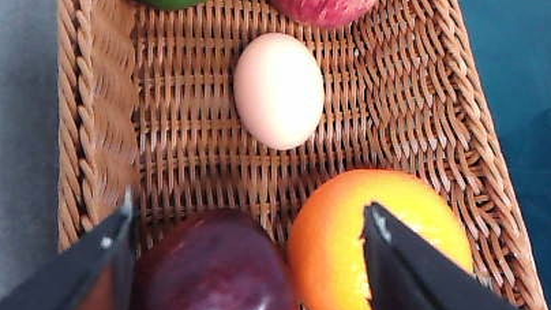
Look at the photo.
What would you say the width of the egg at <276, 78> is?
Around 4.4 cm across.
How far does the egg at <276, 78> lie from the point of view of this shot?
Its depth is about 29.3 cm.
